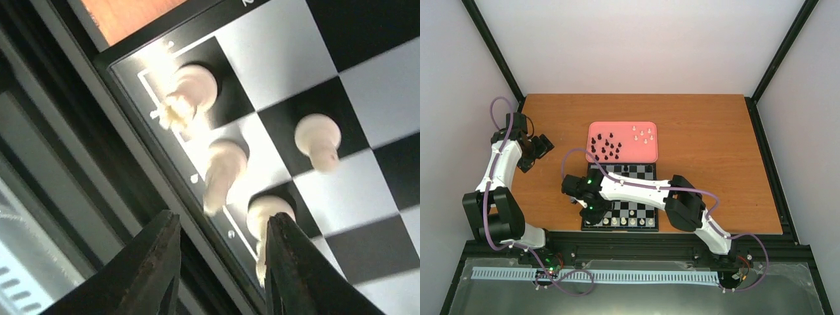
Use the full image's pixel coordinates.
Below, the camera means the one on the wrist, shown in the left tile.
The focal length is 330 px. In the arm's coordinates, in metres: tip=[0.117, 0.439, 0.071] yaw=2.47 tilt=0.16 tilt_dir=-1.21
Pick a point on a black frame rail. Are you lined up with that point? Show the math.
Black frame rail: at (47, 164)
Spot straight below the gripper: (232, 200)
Gap right in the image ≈ -0.102 m
Gap up in the image ≈ -0.021 m, ignoring height (the point only appears above the landing spot because of the viewpoint)
Image right, in the arm's axes = (cos(yaw), sin(yaw)) = (cos(2.47), sin(2.47)) = (-0.783, 0.622)
Image up, in the arm's axes = (-sin(yaw), cos(yaw)) = (-0.622, -0.783)
Move = gap right × image right + gap up × image up = -0.102 × (-0.783, 0.622) + (-0.021) × (-0.622, -0.783) = (0.093, -0.047) m
New position = tip + move = (0.117, 0.439) + (0.093, -0.047) = (0.210, 0.392) m
Distance to move = √(0.093² + (-0.047)²) = 0.104 m
Lined up (within 0.02 m)? 0.104 ≥ 0.02, so no
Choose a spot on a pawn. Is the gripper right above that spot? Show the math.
Pawn: at (319, 140)
Spot straight below the gripper: (232, 200)
Gap right in the image ≈ 0.027 m
Gap up in the image ≈ 0.018 m
Image right, in the arm's axes = (cos(yaw), sin(yaw)) = (cos(2.47), sin(2.47)) = (-0.783, 0.622)
Image up, in the arm's axes = (-sin(yaw), cos(yaw)) = (-0.622, -0.783)
Move = gap right × image right + gap up × image up = 0.027 × (-0.783, 0.622) + 0.018 × (-0.622, -0.783) = (-0.032, 0.003) m
New position = tip + move = (0.117, 0.439) + (-0.032, 0.003) = (0.085, 0.442) m
Distance to move = √((-0.032)² + 0.003²) = 0.032 m
Lined up (within 0.02 m)? 0.032 ≥ 0.02, so no
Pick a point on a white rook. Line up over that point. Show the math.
White rook: at (193, 87)
Spot straight below the gripper: (232, 200)
Gap right in the image ≈ -0.015 m
Gap up in the image ≈ 0.034 m
Image right, in the arm's axes = (cos(yaw), sin(yaw)) = (cos(2.47), sin(2.47)) = (-0.783, 0.622)
Image up, in the arm's axes = (-sin(yaw), cos(yaw)) = (-0.622, -0.783)
Move = gap right × image right + gap up × image up = -0.015 × (-0.783, 0.622) + 0.034 × (-0.622, -0.783) = (-0.009, -0.036) m
New position = tip + move = (0.117, 0.439) + (-0.009, -0.036) = (0.108, 0.403) m
Distance to move = √((-0.009)² + (-0.036)²) = 0.037 m
Lined up before moving (within 0.02 m)? 0.037 ≥ 0.02, so no
